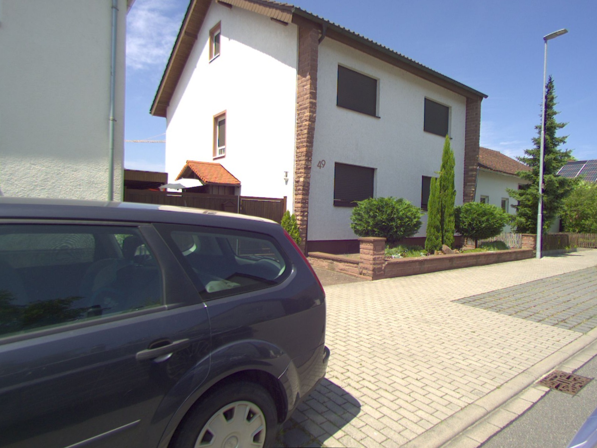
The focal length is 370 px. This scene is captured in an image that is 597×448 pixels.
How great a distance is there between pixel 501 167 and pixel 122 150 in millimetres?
16988

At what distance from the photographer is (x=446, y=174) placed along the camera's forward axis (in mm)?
12181

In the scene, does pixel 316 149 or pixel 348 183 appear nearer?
pixel 316 149

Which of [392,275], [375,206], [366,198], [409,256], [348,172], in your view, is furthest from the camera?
[348,172]

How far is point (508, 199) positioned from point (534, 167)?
514 cm

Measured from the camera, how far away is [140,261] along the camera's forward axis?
2.74 meters

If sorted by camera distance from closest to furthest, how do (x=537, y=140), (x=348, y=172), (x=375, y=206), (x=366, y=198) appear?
(x=375, y=206) < (x=366, y=198) < (x=348, y=172) < (x=537, y=140)

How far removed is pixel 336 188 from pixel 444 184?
12.4 feet

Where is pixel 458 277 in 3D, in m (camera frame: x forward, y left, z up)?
(8.67, -3.81, -1.21)

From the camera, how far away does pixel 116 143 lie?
7868mm

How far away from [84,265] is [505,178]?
64.9 ft

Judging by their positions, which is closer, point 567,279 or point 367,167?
point 567,279

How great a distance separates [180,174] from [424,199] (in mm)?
9532

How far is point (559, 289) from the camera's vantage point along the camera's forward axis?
25.2 ft

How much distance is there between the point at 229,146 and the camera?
1375 centimetres

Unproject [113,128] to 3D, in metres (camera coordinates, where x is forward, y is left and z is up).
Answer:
(7.63, 3.73, 1.84)

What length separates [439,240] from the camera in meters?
11.8

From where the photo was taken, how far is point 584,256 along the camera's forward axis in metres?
14.0

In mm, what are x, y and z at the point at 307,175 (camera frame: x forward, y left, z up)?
(10264, -267, 1298)

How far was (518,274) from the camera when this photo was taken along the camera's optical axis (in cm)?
909

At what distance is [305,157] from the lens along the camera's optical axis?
33.4ft

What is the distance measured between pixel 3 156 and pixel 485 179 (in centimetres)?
1736

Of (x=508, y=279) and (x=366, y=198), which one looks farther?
(x=366, y=198)
